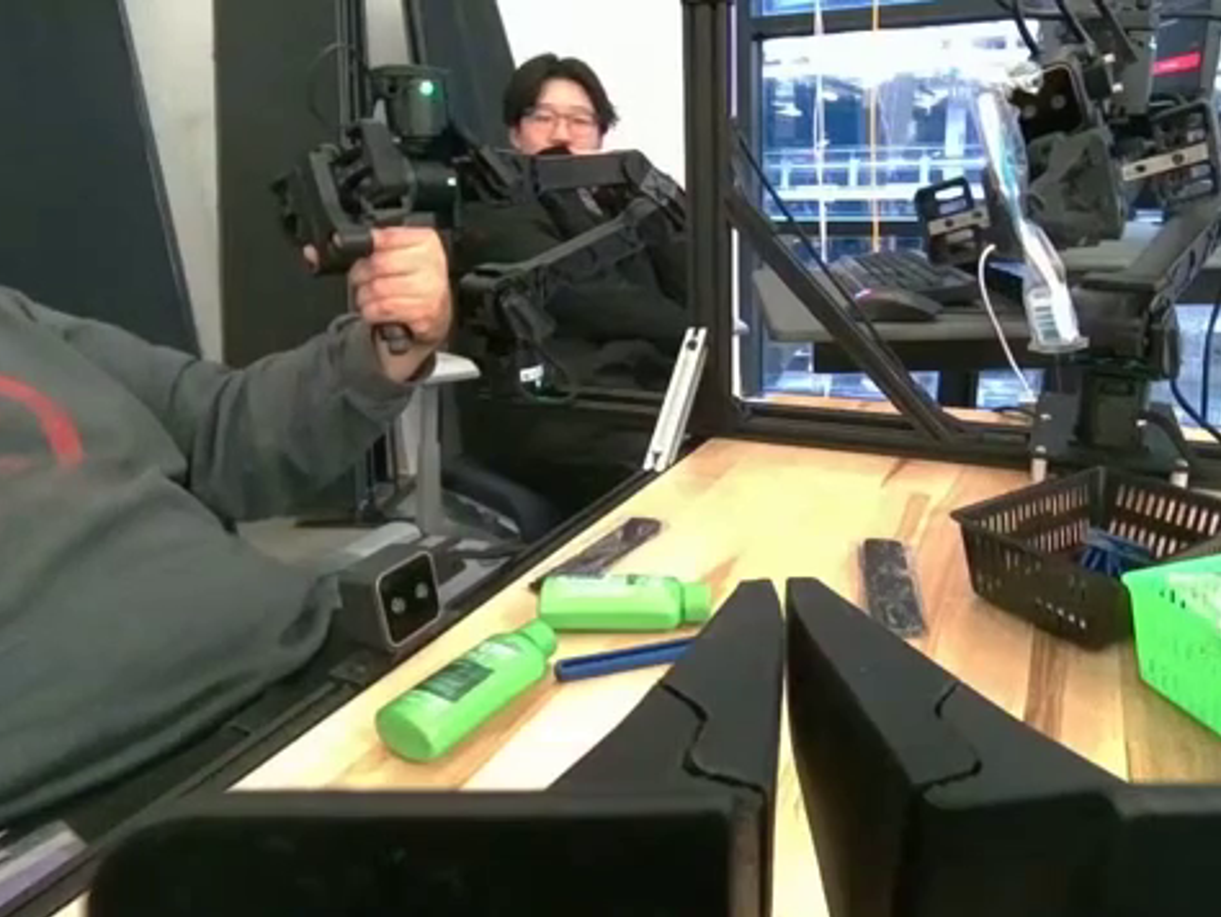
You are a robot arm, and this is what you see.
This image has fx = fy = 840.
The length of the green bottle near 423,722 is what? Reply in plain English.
That's around 95 millimetres.
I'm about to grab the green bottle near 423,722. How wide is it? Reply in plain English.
Probably around 31 millimetres.
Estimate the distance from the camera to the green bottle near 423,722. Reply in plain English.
The camera is 364 millimetres from the green bottle near 423,722.
